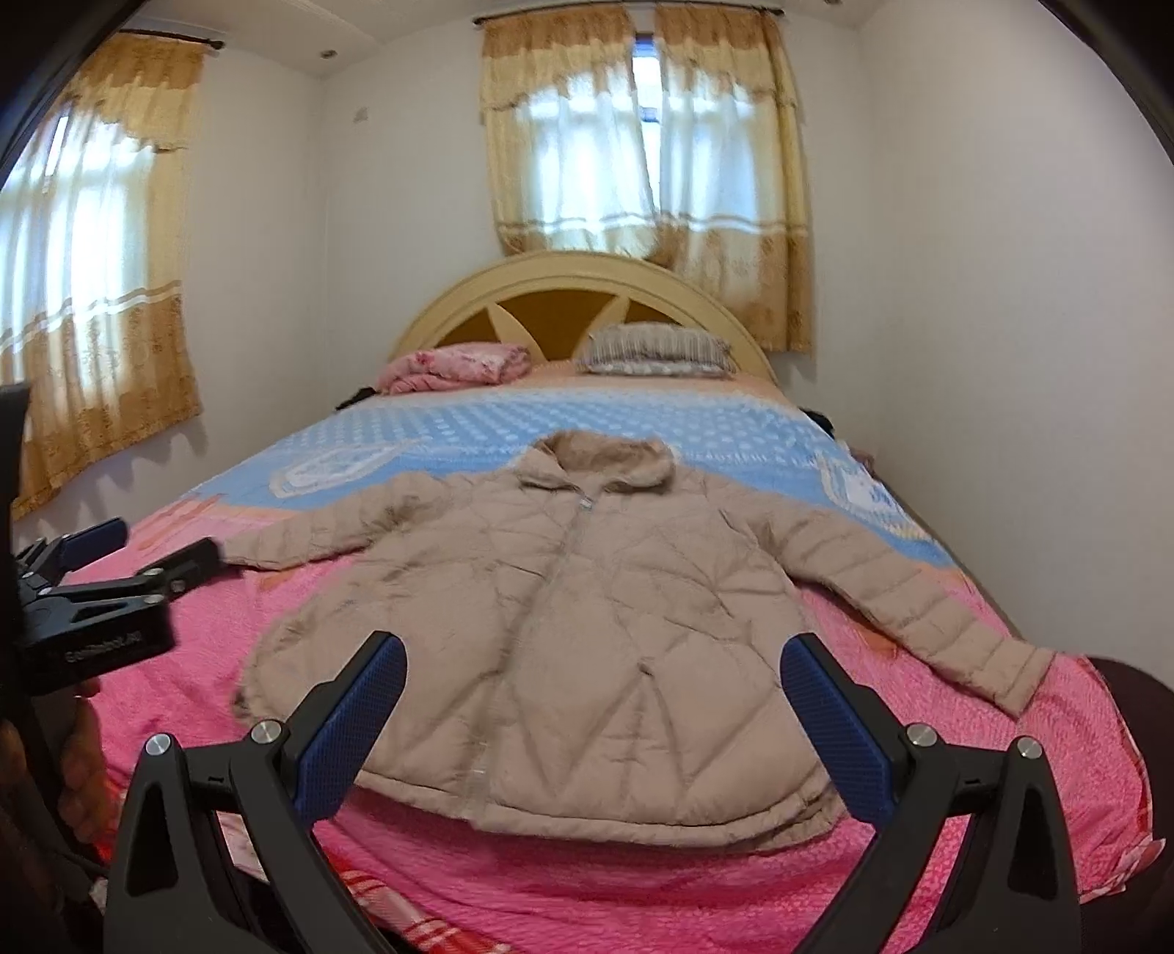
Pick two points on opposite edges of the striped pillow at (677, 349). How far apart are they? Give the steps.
Actual span ~ 60.2 cm
Endpoints: (581, 346), (730, 351)
Span in the image = sqrt((730 - 581)**2 + (351 - 346)**2) = 149 px
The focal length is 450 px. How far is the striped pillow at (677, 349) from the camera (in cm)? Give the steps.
Distance = focal length * actual span / span in the image = 450 * 60.2 / 149 = 181.8 cm
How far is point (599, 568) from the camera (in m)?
0.429
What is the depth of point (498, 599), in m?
0.391
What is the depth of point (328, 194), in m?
1.743
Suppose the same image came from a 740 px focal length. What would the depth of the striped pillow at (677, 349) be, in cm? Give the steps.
Distance = focal length * actual span / span in the image = 740 * 60.2 / 149 = 299.0 cm
